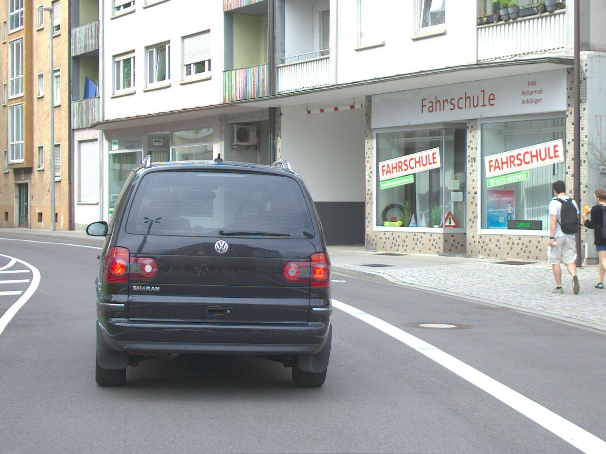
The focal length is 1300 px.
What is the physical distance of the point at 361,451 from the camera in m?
7.61

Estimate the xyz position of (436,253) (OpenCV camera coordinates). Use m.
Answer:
(2.90, 0.58, 28.19)

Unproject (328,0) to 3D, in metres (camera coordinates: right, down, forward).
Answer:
(0.69, -6.21, 35.80)

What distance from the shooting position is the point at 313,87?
104ft

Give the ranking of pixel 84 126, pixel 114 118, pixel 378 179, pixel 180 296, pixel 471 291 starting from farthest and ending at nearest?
pixel 84 126 > pixel 114 118 > pixel 378 179 > pixel 471 291 > pixel 180 296

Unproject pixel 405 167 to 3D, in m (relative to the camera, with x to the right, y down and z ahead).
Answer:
(2.40, -1.39, 30.49)

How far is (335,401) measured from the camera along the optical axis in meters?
9.23

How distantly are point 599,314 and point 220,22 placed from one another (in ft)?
81.4

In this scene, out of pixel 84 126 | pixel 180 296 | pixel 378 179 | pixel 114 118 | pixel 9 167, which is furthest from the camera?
pixel 9 167

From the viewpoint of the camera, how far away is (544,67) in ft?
83.7

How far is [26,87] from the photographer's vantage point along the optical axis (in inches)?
2195

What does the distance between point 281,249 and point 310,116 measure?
2682 centimetres

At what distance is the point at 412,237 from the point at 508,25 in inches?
226

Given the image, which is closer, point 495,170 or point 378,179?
point 495,170

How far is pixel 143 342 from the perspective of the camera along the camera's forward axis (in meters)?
8.70

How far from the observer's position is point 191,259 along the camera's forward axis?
8.81m

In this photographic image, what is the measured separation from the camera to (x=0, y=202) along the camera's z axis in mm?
60837

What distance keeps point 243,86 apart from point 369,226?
5570 mm

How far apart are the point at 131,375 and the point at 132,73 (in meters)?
38.4

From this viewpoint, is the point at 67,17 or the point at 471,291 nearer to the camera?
the point at 471,291

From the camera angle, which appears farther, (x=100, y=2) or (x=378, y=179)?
(x=100, y=2)

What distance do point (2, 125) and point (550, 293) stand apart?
44.6 m

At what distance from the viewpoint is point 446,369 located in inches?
442
